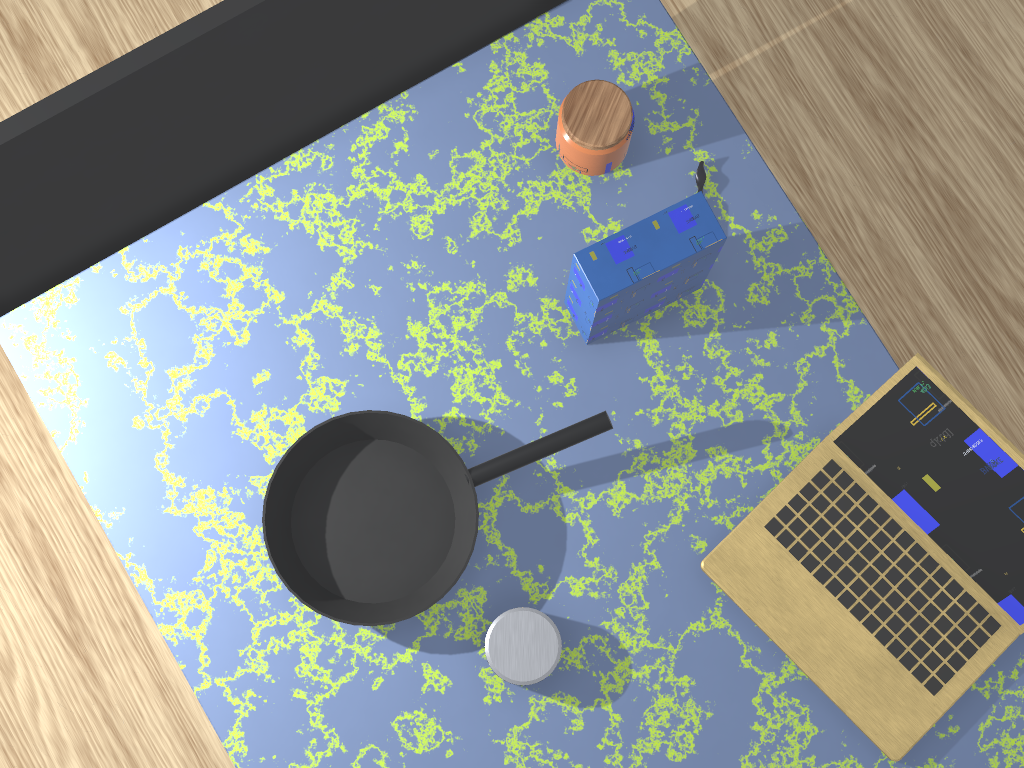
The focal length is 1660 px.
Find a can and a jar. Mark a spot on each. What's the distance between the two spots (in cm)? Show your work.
Can: at (523, 646), depth ≈ 182.8 cm
Jar: at (594, 127), depth ≈ 186.8 cm
Difference across the image ≈ 58.2 cm
Depth difference = 186.8 - 182.8 = 4.0 cm
Straight-line distance = √(difference across the image² + depth difference²) = √(58.2² + 4.0²) = 58.3 cm
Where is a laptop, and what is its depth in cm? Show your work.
Pixel: (889, 557)
Opposite edges: (796, 664), (1014, 446)
Size in pixels = √((1014 - 796)² + (664 - 446)²) = 308 px
Actual size ≈ 34.3 cm
Distance from the camera = focal length × actual size / size in pixels = 1660 × 34.3 / 308 = 184.9 cm
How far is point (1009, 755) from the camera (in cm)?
184.8
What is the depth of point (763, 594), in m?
1.865
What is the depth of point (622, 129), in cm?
186.8
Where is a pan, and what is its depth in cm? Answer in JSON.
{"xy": [383, 513], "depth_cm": 188.4}
